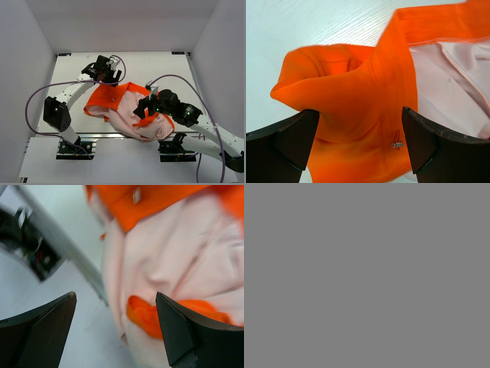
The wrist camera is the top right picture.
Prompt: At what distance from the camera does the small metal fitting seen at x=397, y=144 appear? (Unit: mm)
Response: That's 235 mm.

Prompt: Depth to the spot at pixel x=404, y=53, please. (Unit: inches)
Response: Roughly 9.2 in.

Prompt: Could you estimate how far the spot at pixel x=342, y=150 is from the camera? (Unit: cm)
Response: Estimated at 21.4 cm.

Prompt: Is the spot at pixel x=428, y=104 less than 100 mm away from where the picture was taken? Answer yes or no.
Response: no

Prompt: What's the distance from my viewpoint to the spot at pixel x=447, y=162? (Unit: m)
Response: 0.065 m, roughly.

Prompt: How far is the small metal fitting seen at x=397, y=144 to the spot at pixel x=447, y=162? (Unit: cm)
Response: 17.8 cm or so.

